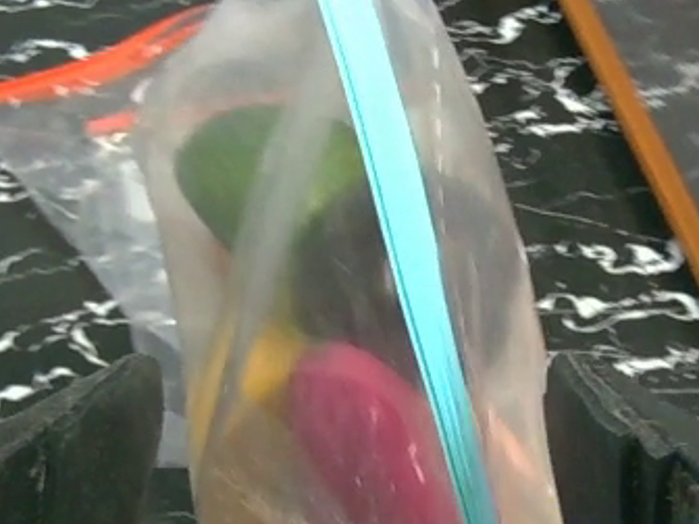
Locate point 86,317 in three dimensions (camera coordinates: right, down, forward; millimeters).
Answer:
(-158, 33, 503)

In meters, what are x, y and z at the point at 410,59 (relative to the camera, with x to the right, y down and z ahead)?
(0.010, -0.032, 0.130)

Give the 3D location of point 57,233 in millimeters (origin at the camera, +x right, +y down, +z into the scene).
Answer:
(-184, -18, 529)

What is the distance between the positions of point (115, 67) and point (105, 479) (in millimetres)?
514

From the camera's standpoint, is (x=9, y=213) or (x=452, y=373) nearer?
(x=452, y=373)

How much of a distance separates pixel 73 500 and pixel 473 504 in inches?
2.31

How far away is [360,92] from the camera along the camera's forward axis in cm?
11.6

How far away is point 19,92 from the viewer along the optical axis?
1.808ft

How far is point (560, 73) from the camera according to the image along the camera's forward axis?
0.63 metres

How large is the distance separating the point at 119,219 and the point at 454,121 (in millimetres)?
427

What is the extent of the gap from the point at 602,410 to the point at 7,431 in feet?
0.26

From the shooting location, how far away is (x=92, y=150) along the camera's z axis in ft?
1.83

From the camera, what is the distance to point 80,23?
24.10 inches

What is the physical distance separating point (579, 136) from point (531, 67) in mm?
70

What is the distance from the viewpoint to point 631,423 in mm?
104

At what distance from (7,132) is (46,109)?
3.8cm

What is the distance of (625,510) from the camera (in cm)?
10.3

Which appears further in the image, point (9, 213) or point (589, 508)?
point (9, 213)

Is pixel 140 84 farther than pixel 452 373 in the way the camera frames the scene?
Yes

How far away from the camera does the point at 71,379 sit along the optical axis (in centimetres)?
48.4

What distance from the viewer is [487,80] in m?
0.62
